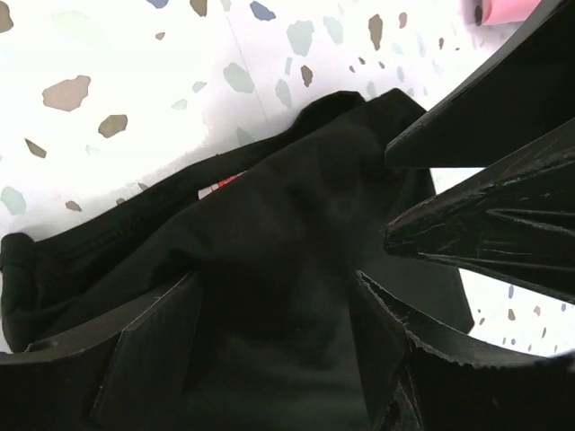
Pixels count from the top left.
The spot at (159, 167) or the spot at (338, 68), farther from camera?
spot at (338, 68)

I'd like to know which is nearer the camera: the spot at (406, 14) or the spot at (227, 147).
spot at (227, 147)

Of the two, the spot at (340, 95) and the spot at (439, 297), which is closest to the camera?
spot at (340, 95)

